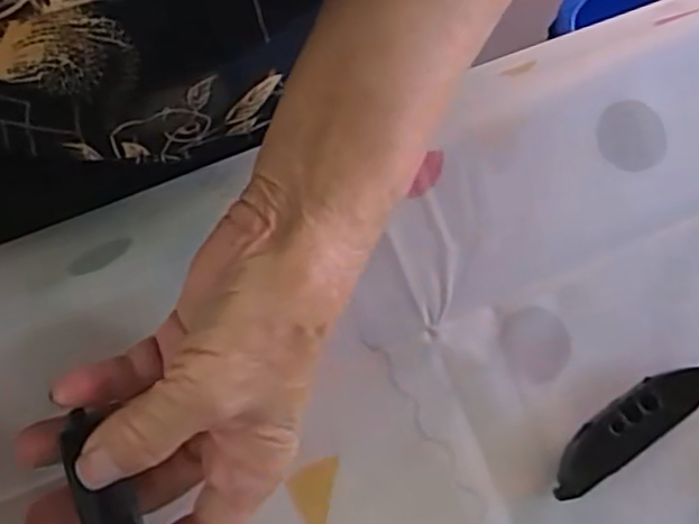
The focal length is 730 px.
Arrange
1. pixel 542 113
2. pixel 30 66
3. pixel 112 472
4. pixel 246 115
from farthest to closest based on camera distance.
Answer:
pixel 246 115, pixel 542 113, pixel 30 66, pixel 112 472

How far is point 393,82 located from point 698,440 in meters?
0.20

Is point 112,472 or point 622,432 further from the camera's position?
point 622,432

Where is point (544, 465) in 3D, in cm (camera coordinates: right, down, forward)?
(8.0, 8.2, 31.9)

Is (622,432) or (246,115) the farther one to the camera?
(246,115)

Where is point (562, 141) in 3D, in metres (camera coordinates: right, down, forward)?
(0.096, -0.056, 0.332)

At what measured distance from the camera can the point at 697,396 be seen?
0.31 m

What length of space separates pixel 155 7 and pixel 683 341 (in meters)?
0.26

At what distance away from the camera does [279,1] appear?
0.30 meters

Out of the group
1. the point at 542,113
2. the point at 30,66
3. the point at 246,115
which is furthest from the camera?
the point at 246,115

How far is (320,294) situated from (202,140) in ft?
0.60

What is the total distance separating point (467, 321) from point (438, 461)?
2.33 inches

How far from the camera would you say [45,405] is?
12.21 inches

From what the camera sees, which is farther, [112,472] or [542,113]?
[542,113]

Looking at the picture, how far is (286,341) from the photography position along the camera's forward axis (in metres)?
0.24

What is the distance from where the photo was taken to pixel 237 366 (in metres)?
0.23

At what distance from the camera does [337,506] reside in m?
0.32

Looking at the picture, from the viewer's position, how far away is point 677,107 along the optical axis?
335mm

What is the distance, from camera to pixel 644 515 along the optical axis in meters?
0.32

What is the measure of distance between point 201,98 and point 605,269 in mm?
205

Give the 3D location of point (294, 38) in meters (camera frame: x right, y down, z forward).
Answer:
(-0.027, -0.107, 0.337)

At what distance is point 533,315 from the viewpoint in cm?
32.4
